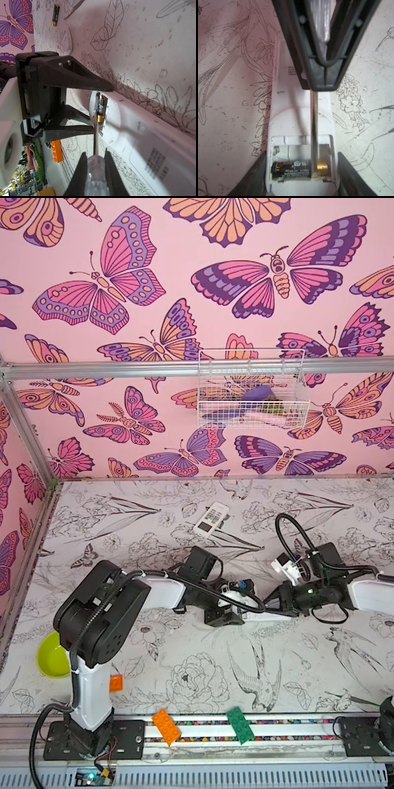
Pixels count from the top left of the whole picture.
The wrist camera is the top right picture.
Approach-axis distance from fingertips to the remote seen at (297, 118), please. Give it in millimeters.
13 mm.
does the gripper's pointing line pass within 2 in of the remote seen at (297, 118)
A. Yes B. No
A.
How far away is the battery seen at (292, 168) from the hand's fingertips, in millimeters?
13 mm.
